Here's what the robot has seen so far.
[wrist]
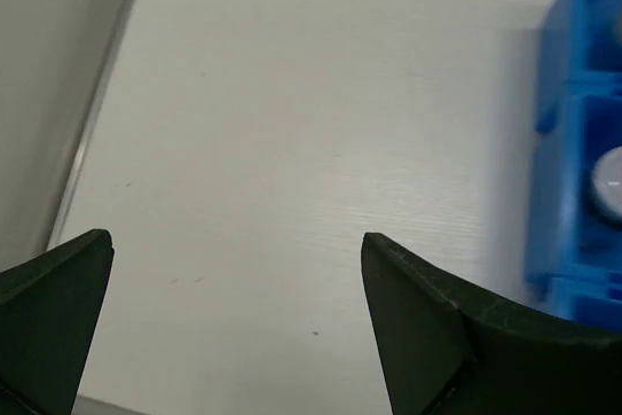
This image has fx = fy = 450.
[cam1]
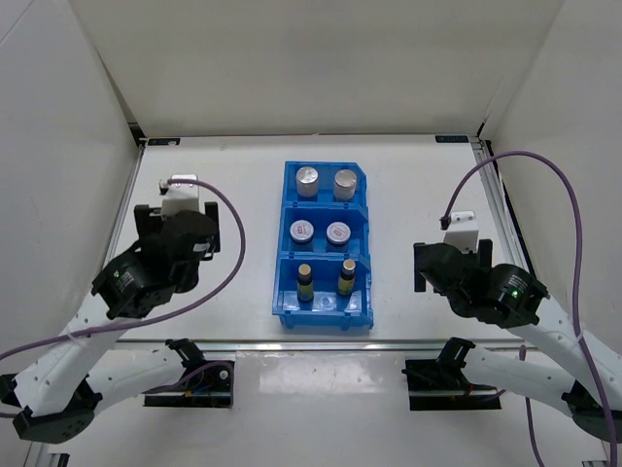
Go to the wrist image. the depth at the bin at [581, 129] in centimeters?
Around 33 cm.

